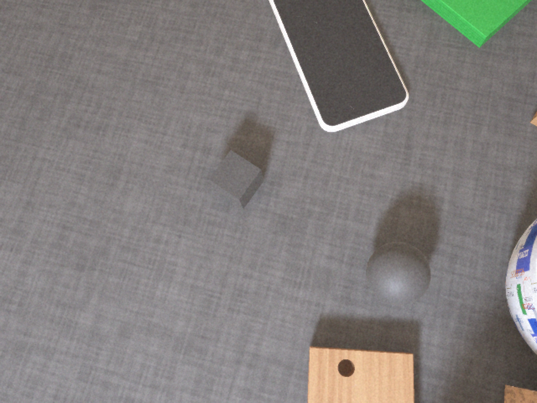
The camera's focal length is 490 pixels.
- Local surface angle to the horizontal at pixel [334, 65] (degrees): 0
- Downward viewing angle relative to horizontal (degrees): 74
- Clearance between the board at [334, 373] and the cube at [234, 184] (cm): 11.1
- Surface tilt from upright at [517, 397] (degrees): 22
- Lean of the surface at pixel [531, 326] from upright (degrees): 4
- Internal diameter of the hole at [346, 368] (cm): 1.1
